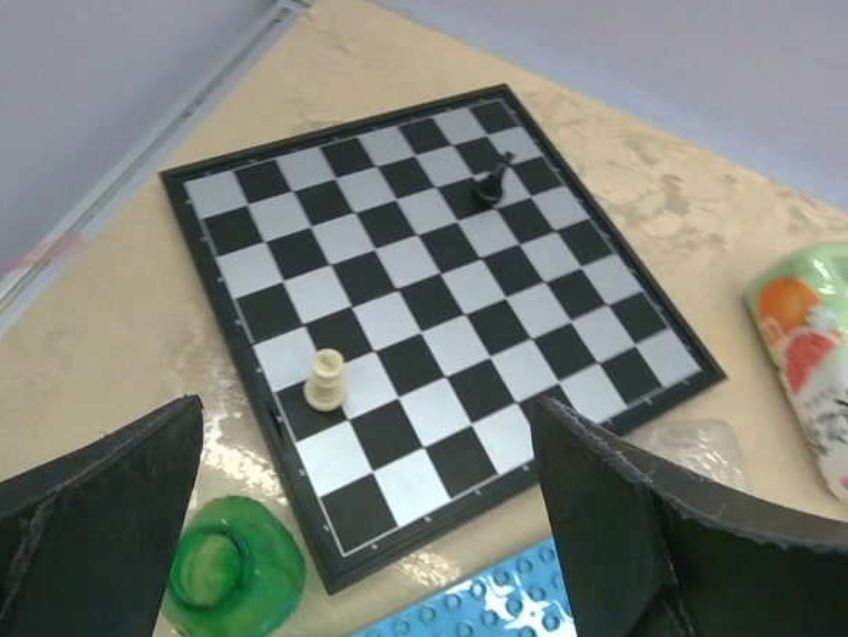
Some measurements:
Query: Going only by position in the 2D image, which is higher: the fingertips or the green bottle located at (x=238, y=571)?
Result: the fingertips
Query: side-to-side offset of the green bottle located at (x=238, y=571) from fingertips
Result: left 62 mm
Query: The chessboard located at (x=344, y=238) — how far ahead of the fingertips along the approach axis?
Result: 235 mm
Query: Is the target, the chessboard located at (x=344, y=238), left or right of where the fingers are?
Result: left
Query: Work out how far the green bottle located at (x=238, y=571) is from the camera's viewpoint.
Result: 248 mm
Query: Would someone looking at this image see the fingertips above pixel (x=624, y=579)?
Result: yes
